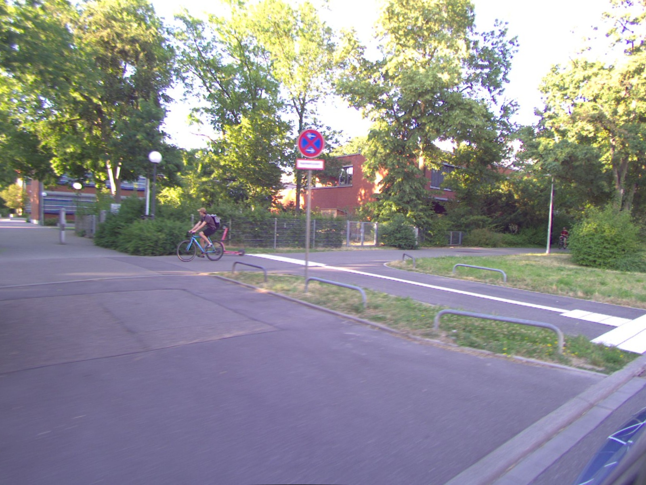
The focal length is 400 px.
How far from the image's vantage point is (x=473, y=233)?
30.8 metres

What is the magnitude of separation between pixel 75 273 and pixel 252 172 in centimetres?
2535

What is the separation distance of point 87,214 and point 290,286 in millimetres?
22245

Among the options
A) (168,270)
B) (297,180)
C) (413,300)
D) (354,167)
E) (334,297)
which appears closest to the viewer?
(413,300)

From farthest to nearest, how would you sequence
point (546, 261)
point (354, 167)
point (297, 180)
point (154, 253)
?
point (354, 167) → point (297, 180) → point (546, 261) → point (154, 253)

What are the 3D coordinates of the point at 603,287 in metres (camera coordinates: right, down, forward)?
(7.10, 1.09, 10.62)

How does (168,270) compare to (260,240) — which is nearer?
(168,270)

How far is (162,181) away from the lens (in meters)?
17.4

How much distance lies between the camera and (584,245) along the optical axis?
17.0 metres

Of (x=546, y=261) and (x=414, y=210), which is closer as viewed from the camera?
(x=546, y=261)

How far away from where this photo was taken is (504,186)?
127 ft

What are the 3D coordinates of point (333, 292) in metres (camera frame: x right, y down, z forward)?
(0.20, 0.94, 7.98)

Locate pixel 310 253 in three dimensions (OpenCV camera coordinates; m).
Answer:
(-0.55, 0.45, 17.16)

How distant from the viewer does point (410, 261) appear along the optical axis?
14888 mm

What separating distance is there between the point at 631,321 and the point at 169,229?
1350cm

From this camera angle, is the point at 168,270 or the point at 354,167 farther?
the point at 354,167

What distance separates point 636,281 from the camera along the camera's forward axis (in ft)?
38.5

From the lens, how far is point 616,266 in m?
16.3

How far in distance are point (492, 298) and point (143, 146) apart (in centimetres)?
1397

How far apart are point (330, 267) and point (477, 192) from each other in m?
23.6

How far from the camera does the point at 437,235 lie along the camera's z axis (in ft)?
93.7

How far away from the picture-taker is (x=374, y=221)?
24.5m

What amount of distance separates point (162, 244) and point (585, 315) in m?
12.6
